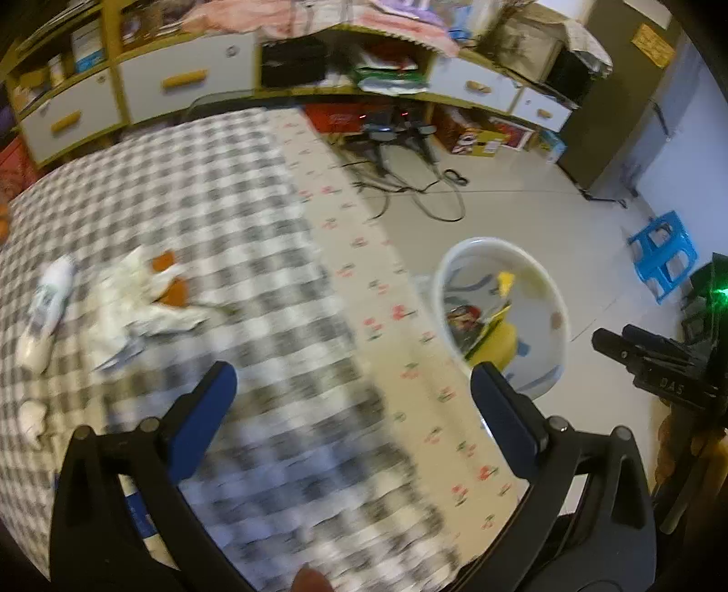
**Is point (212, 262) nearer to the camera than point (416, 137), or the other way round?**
Point (212, 262), it seems.

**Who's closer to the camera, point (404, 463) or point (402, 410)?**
Looks like point (404, 463).

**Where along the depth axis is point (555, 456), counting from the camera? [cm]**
4.9 centimeters.

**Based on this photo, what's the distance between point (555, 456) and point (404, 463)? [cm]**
Around 13.4 centimeters, point to point.

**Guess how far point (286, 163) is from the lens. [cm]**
Close to 28.6 centimeters.

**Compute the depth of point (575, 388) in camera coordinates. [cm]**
Roughly 55.7 centimeters from the viewpoint.

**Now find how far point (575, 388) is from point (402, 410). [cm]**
The distance is about 72.2 centimeters.

